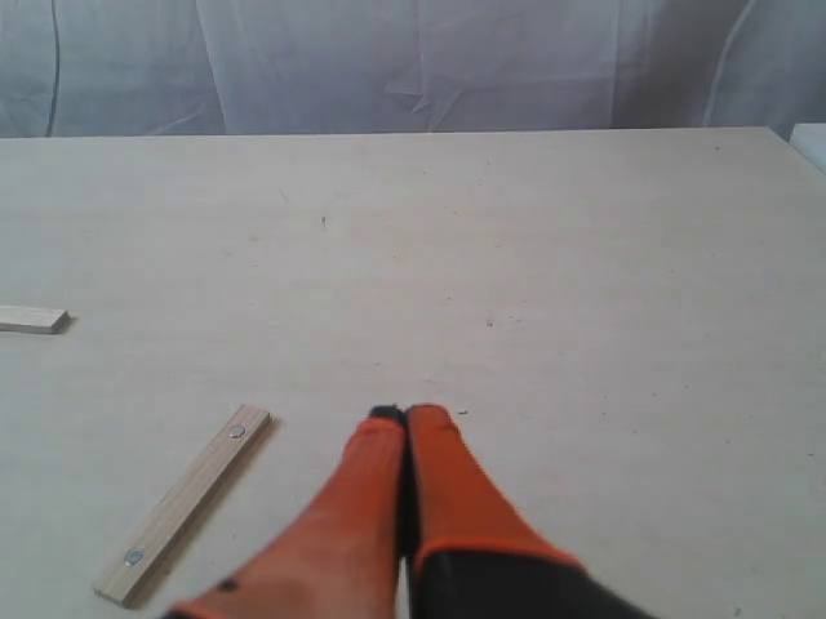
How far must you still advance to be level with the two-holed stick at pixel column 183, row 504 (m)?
I'd say 0.147 metres.

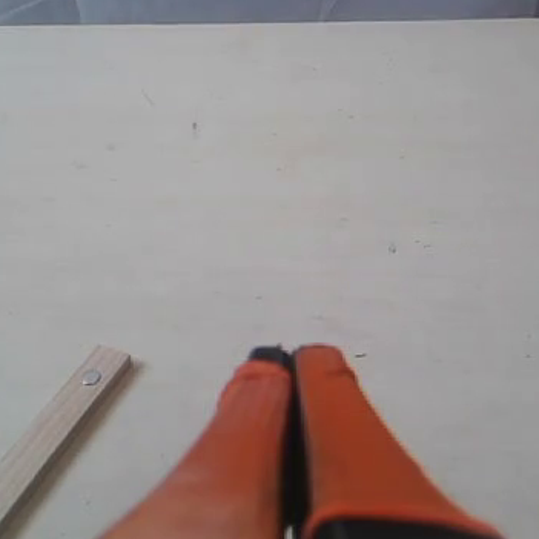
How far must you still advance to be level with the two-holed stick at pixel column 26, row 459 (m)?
I'd say 0.150 metres.

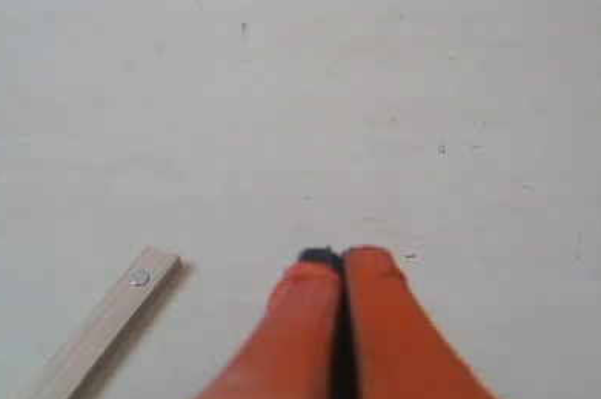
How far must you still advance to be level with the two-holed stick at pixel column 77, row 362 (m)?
I'd say 0.148 metres.

